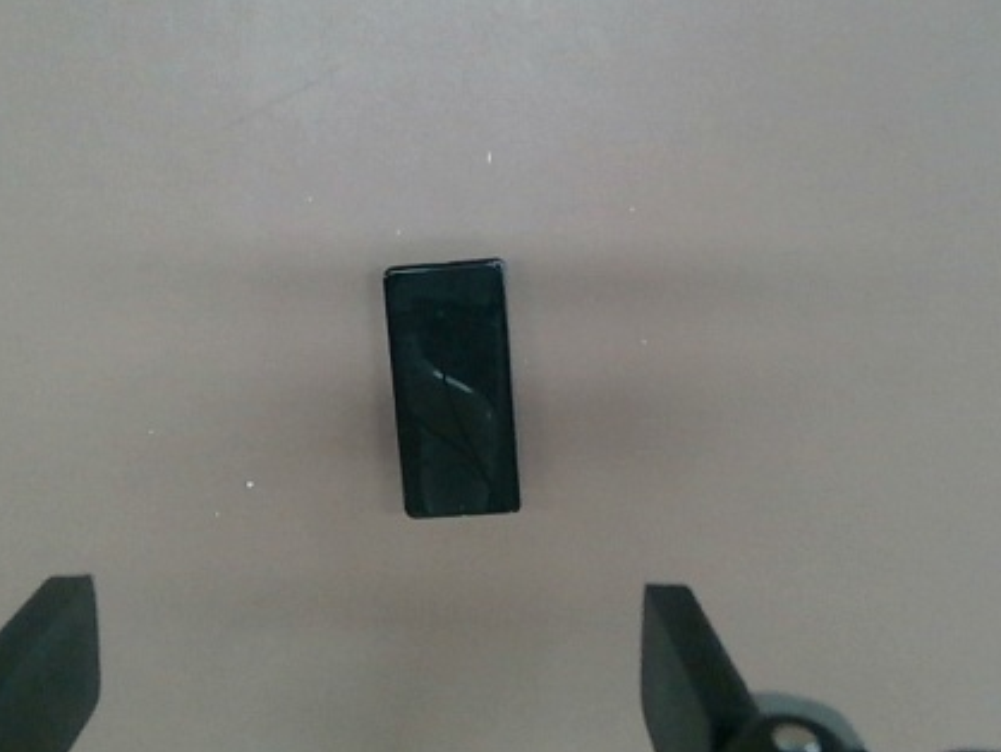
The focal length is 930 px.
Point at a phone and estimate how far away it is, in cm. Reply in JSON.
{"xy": [446, 310], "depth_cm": 54.4}
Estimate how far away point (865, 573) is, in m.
0.58
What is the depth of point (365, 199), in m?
0.55
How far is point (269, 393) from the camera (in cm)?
56.7
